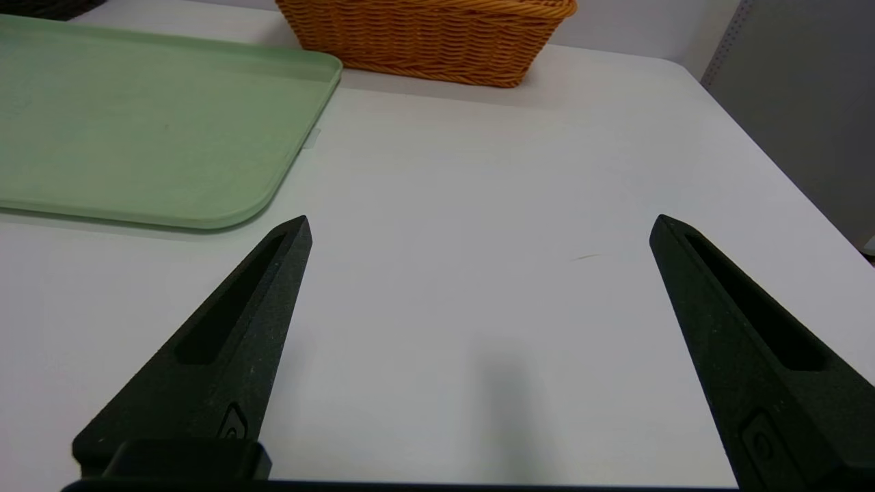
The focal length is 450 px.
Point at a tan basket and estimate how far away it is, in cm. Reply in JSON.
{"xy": [431, 37], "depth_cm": 40.6}
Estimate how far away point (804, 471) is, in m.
0.065
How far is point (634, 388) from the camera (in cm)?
20.7
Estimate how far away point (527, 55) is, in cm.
41.4
